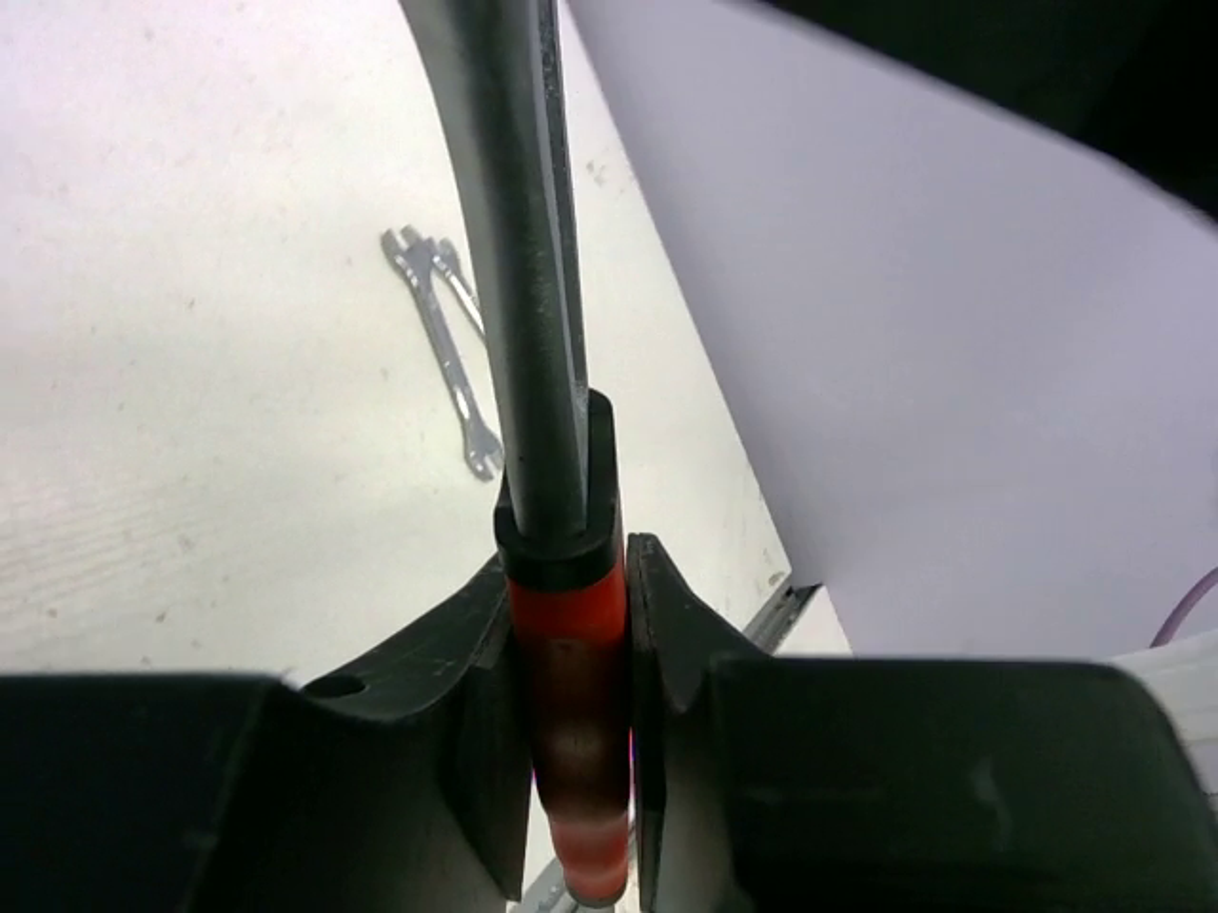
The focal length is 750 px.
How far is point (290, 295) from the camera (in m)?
0.35
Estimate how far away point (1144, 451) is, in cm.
65.8
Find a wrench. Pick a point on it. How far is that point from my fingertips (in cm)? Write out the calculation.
Where the fingertips would meet: at (584, 548), depth ~ 14.9 cm
Wrench: at (412, 255), depth ~ 43.7 cm
Forward = object depth - fingertip depth = 43.7 - 14.9 = 28.8 cm
Right of the fingertips ~ -11.3 cm
Down from the fingertips ~ -14.1 cm
Distance = sqrt(forward**2 + right**2 + down**2) = sqrt(28.8**2 + (-11.3)**2 + (-14.1)**2) = 34.0 cm
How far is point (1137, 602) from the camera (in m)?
0.68
